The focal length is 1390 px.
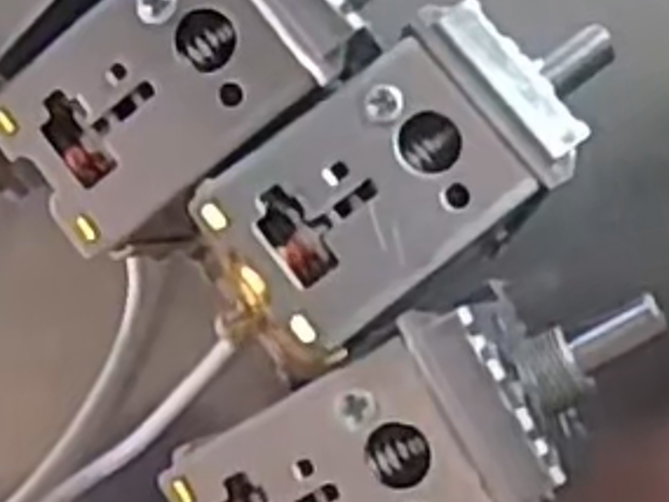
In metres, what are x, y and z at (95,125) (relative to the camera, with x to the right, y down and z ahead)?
(-0.026, -0.013, 0.148)

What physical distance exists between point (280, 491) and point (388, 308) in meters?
0.023

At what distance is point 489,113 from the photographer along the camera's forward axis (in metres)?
0.148

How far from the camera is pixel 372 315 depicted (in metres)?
0.144

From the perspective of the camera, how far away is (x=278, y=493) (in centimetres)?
14.9

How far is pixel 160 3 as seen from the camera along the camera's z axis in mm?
145

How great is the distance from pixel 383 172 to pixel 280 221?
12 mm

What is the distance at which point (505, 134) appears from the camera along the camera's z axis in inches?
5.81

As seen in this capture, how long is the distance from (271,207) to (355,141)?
0.011m

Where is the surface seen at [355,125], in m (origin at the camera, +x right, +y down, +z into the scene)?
(0.002, -0.013, 0.147)

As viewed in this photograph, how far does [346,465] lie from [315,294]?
0.018 m

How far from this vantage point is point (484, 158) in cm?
14.8

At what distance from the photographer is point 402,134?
0.148 meters

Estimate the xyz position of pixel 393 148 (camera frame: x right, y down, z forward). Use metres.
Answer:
(0.006, -0.011, 0.147)

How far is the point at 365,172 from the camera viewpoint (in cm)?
14.7

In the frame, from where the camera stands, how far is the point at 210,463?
0.150 m

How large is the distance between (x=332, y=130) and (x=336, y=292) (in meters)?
0.017
